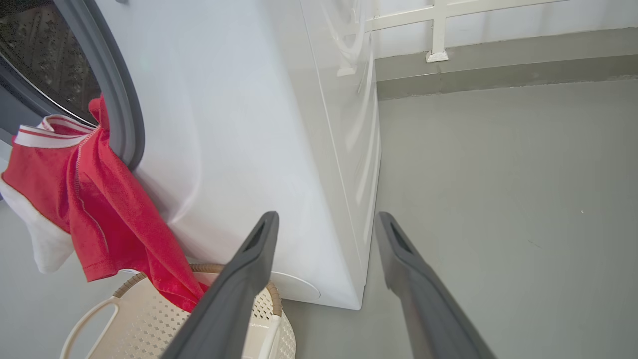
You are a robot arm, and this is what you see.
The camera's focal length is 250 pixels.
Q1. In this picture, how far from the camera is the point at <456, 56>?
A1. Roughly 0.902 m

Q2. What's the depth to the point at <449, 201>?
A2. Roughly 0.548 m

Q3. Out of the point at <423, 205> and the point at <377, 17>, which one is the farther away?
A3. The point at <377, 17>

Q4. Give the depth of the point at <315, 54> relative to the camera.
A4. Roughly 0.175 m

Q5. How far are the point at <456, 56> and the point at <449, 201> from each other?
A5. Roughly 0.692 m

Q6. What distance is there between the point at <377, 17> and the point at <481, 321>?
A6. Roughly 1.042 m

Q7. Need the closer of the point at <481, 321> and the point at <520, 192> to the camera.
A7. The point at <481, 321>

